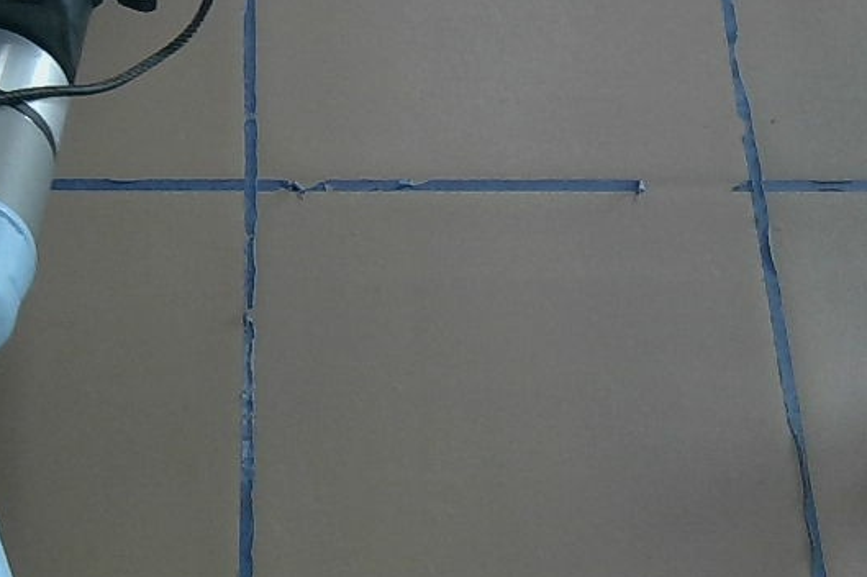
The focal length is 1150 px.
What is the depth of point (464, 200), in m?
0.894
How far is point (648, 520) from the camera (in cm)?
80.8
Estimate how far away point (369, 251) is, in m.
0.881
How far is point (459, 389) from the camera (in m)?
0.841
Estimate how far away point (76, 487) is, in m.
0.811
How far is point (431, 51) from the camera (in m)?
0.941
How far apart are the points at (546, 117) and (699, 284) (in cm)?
17.9
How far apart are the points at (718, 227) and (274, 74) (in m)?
0.370
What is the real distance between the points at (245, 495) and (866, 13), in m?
0.655
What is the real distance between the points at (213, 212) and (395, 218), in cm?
14.1
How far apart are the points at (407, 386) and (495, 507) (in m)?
0.107
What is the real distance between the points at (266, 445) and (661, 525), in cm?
28.4
